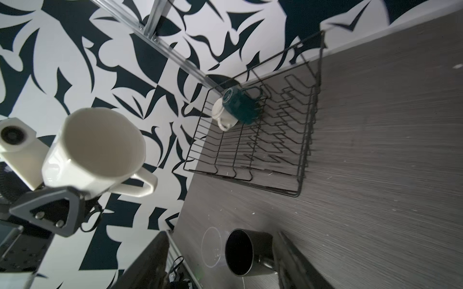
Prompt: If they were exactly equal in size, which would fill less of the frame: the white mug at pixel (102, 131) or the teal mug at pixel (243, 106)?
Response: the teal mug

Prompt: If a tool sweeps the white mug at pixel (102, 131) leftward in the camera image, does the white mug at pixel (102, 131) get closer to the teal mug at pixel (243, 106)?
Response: no

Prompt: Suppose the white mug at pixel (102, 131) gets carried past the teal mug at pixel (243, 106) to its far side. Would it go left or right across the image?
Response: right

